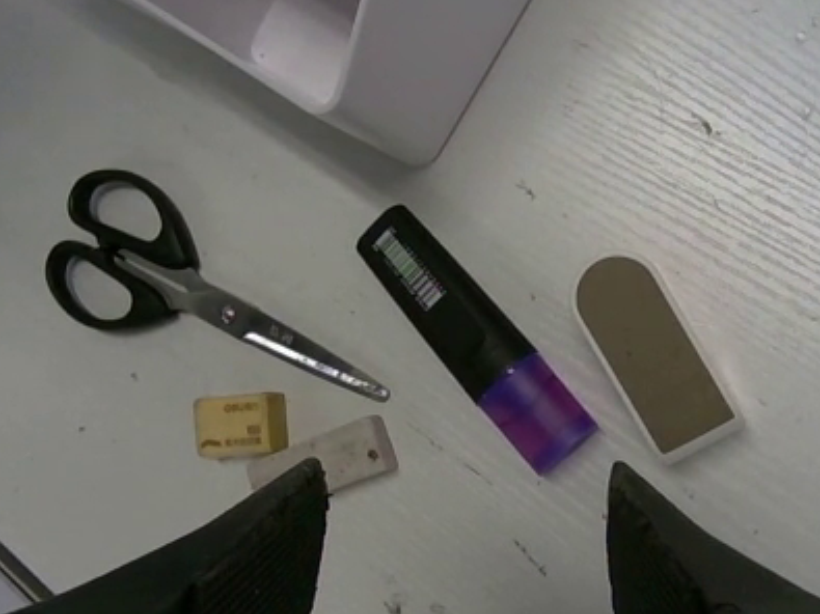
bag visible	false
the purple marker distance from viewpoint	27.1 centimeters
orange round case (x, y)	not in frame
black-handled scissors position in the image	(x=167, y=278)
